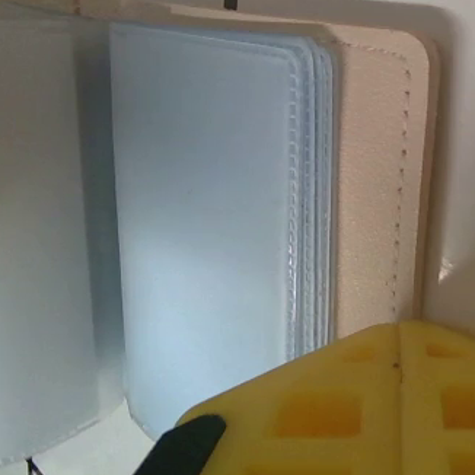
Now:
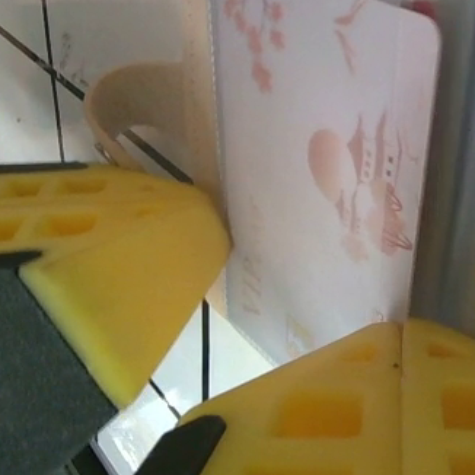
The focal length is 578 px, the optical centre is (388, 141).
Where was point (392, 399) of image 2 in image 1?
on the gripper
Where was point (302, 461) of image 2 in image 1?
on the gripper
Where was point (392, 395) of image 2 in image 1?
on the gripper
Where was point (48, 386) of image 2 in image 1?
out of view
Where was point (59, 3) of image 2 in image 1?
out of view
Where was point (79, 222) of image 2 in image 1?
out of view
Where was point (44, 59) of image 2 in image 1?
out of view
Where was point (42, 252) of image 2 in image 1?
out of view
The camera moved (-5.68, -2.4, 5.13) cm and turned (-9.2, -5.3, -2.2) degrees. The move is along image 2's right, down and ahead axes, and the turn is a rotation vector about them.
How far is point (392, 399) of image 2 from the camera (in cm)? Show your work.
Match in image 1: it moves with the camera, so can't triangulate
Estimated depth ≈ 6.7 cm
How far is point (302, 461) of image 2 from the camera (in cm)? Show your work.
Match in image 1: it moves with the camera, so can't triangulate
Estimated depth ≈ 5.8 cm
